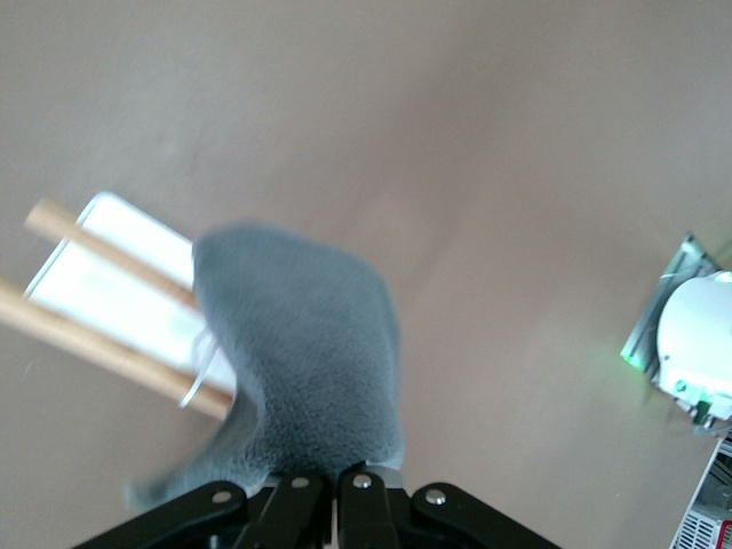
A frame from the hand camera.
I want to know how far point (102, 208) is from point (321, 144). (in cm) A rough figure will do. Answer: 18 centimetres.
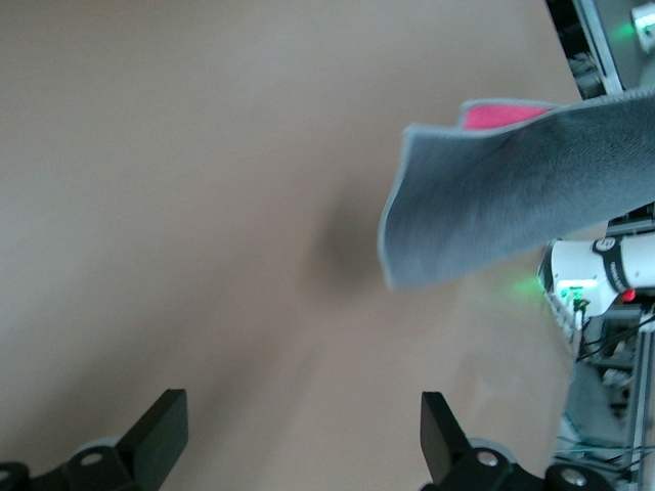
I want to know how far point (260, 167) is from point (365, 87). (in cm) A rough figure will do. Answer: 25 centimetres.
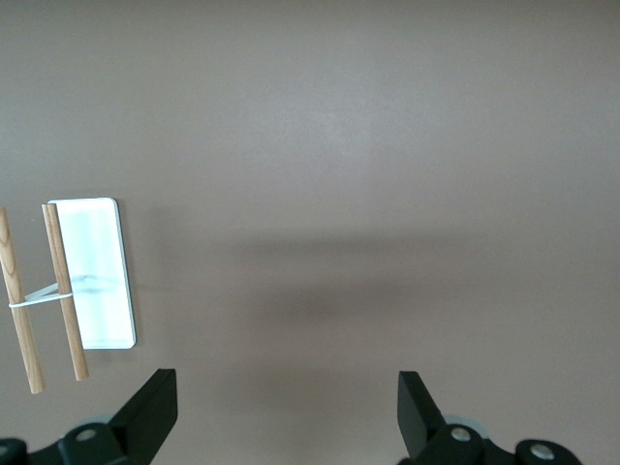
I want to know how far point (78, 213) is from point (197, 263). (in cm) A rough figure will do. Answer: 19 centimetres.
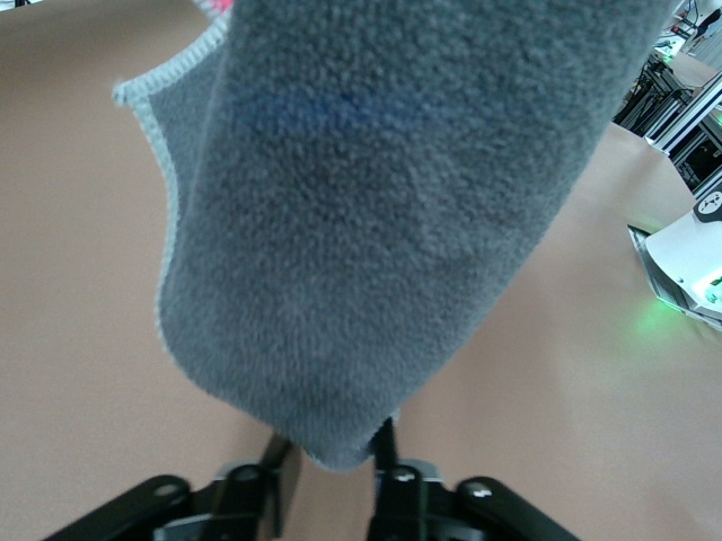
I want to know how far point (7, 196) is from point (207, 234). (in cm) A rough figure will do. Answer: 37 centimetres.
